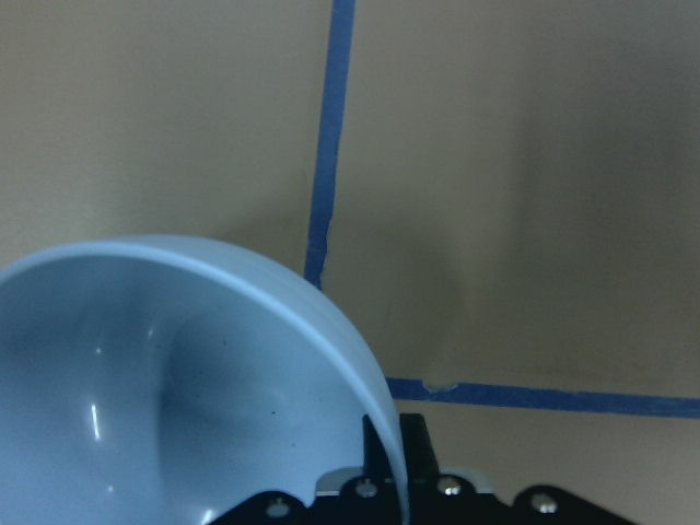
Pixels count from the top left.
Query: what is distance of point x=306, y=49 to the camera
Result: 0.226 meters
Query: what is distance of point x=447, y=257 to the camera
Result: 0.236 meters
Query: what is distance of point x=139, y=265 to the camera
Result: 0.158 meters
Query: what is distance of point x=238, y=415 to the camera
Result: 0.186 meters
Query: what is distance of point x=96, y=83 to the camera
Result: 0.219 meters
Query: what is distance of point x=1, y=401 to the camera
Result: 0.145 meters
